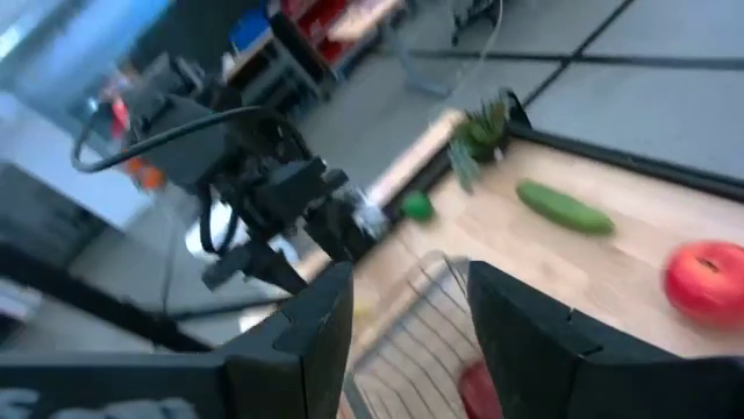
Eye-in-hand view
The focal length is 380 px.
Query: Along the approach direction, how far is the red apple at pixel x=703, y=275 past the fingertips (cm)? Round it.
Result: Around 20 cm
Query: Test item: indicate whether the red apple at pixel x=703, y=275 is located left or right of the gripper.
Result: Right
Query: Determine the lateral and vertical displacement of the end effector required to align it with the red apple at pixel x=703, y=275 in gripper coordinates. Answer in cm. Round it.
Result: 29 cm right; 12 cm down
